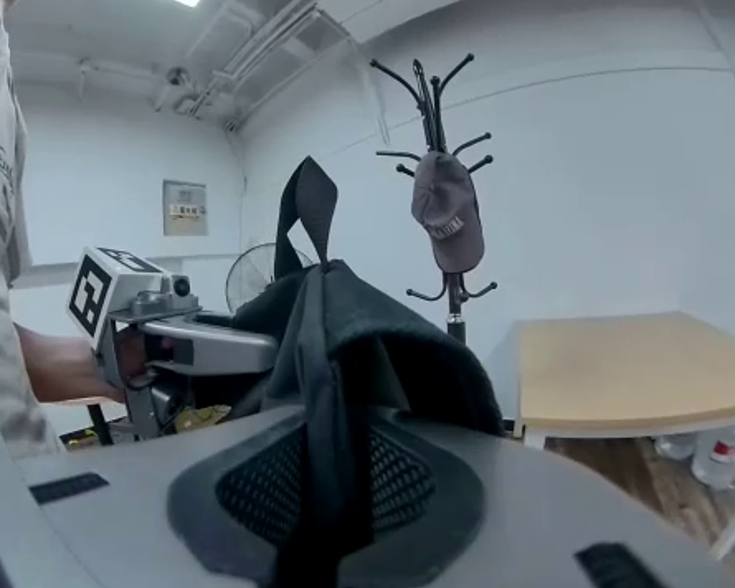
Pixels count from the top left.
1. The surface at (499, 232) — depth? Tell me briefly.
The depth is 4.6 feet.
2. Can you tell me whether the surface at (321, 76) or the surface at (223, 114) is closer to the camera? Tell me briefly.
I'd say the surface at (321, 76).
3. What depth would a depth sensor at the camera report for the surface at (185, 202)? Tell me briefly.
6.6 feet.
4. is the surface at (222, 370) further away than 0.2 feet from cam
Yes.
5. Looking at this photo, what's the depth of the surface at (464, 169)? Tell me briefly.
1.8 feet.
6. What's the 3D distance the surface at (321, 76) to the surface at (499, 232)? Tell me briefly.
I get 6.9 feet.
